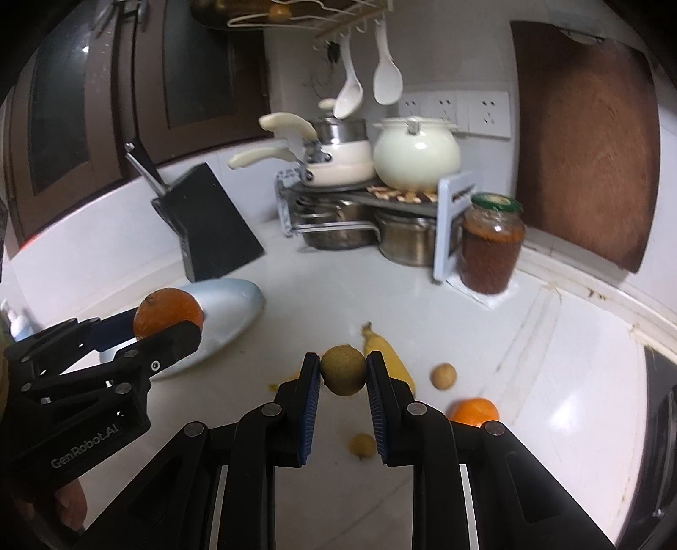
Is the camera more than 7 cm away from the small brown round fruit seen at (342, 370)? Answer: Yep
Which one's further back, the spot at pixel (517, 247) or the spot at pixel (306, 285)? Answer: The spot at pixel (306, 285)
Measure how far the spot at pixel (193, 412) and the small brown round fruit seen at (342, 370) are from each other. Answer: ~23.5 cm
What's the camera depth reading for the spot at pixel (399, 324)? Answer: ~33.8 cm
Looking at this photo, is the spot at pixel (350, 291) or the spot at pixel (193, 412) farther from where the picture was taken? Answer: The spot at pixel (350, 291)
Guess how far the spot at pixel (234, 123) is from the lens. Answer: ~52.2 cm
Find the distance between the spot at pixel (218, 142) and the camera. Answer: ~51.9 cm
Work out how far the spot at pixel (517, 247) is from the spot at pixel (234, 123). Answer: ~67.3 cm
